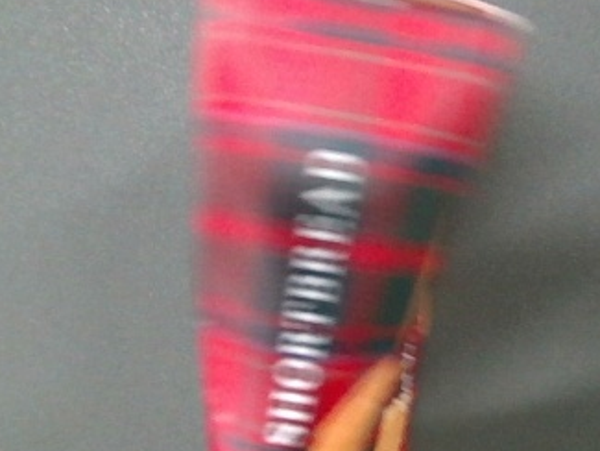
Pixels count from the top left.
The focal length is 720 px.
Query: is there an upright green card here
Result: nope
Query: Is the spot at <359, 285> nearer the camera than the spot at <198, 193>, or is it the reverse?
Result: the spot at <359, 285>
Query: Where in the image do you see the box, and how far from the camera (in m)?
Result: <340, 233>, 0.136 m
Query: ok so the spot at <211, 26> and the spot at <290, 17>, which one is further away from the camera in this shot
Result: the spot at <211, 26>
